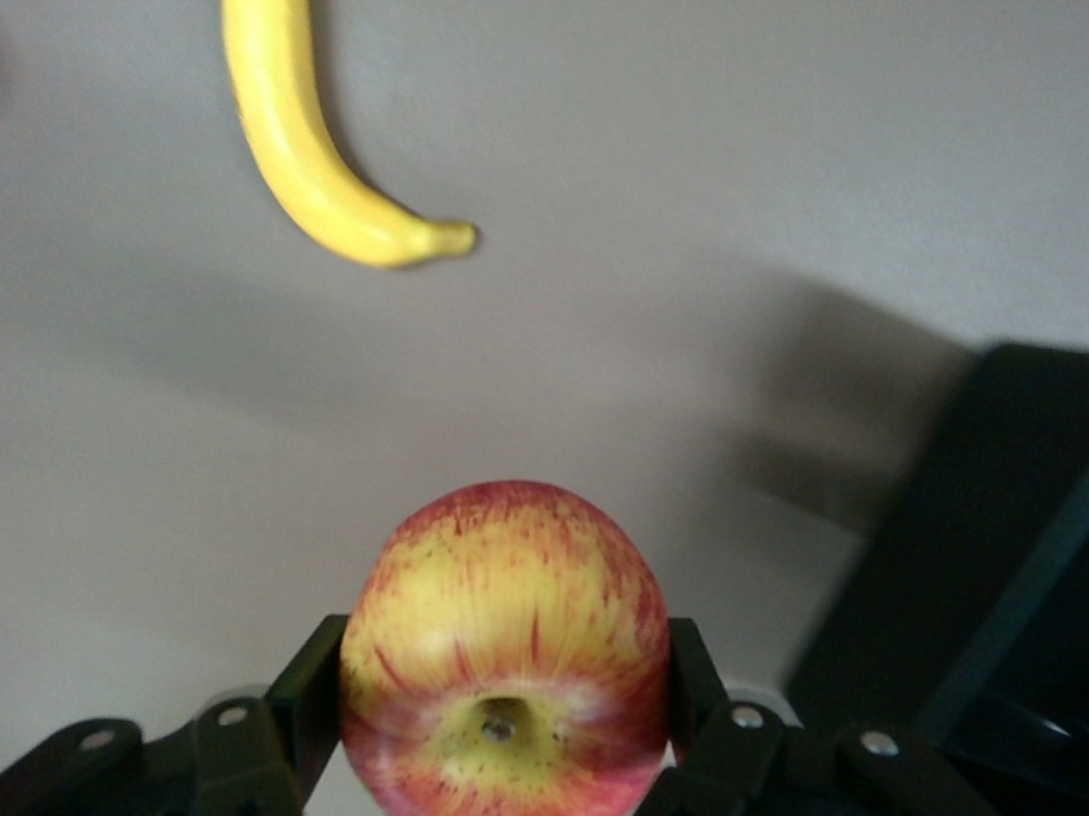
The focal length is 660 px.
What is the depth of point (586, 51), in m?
0.339
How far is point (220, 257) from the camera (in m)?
0.376
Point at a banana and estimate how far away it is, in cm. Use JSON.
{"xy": [337, 211], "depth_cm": 33.3}
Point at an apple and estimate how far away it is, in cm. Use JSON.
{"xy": [504, 646], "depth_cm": 12.1}
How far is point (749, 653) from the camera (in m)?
0.447
